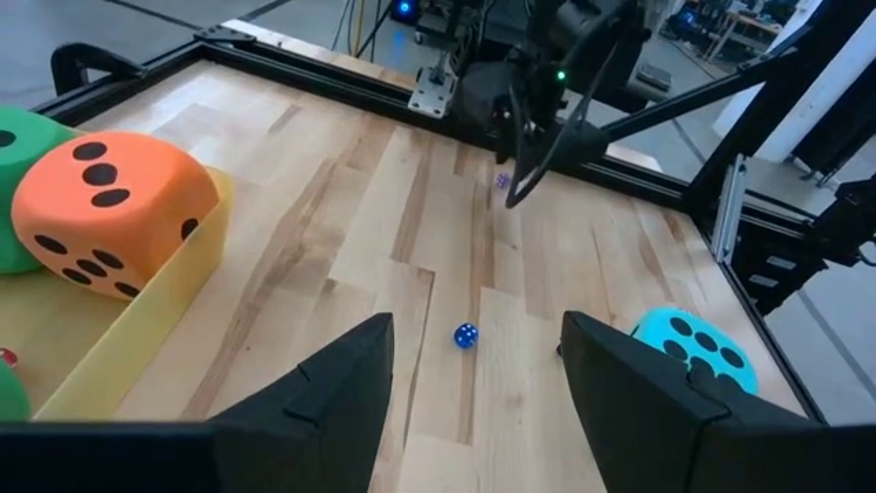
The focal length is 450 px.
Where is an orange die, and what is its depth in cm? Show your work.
Location: (117, 196)
Edge pixels: (50, 268), (163, 141)
Span in the image = √((163 − 50)² + (268 − 141)²) = 170 px
Actual span ≈ 10.1 cm
Distance = focal length × actual span / span in the image = 450 × 10.1 / 170 = 26.7 cm
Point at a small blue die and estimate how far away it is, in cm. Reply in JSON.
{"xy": [467, 333], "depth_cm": 34.6}
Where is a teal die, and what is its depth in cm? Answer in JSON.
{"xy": [679, 334], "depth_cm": 30.6}
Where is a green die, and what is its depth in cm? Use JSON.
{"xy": [34, 134], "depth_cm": 27.2}
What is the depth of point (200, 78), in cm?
54.8
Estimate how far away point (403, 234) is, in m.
0.432
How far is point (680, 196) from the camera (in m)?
0.656
